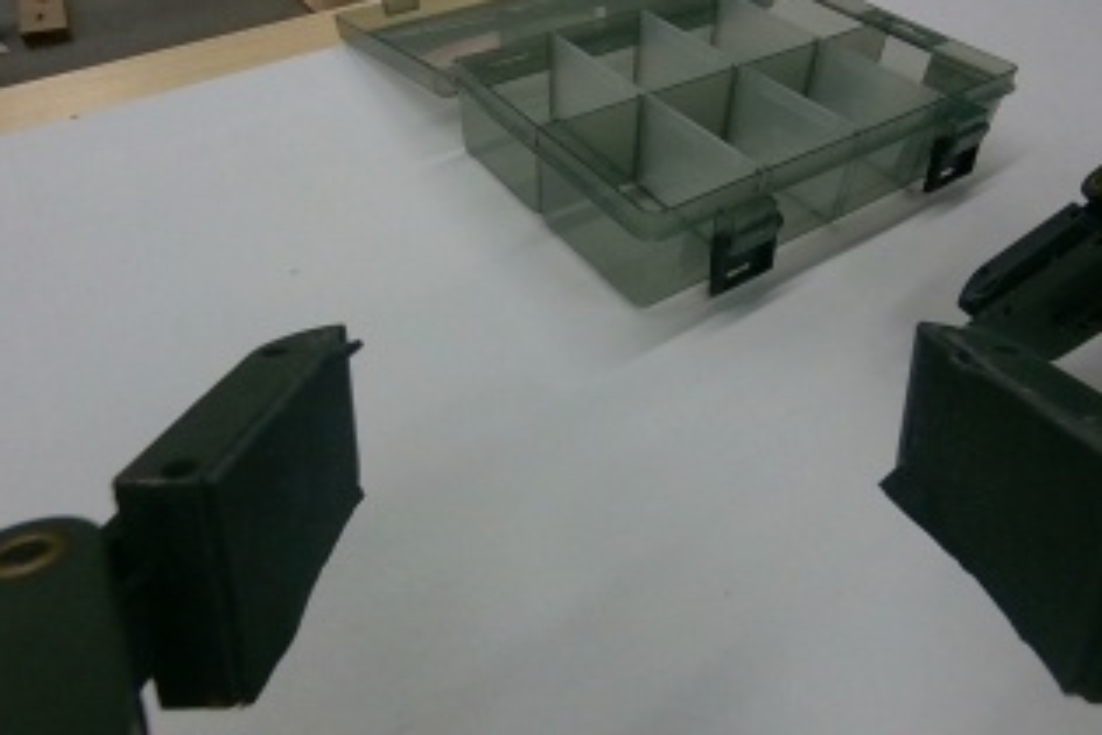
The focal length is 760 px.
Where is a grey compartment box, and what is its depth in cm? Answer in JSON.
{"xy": [627, 131], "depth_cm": 28.8}
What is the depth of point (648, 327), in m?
0.255
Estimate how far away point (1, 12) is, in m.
1.995
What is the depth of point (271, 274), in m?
0.268
